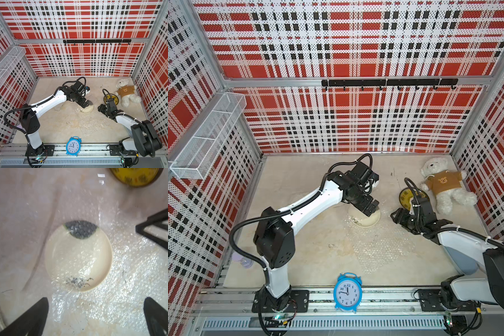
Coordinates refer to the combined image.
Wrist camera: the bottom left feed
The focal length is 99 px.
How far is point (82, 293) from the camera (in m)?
0.239
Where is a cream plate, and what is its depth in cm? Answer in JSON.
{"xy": [78, 257], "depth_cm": 23.7}
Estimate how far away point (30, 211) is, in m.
0.223
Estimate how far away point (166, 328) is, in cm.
6.4
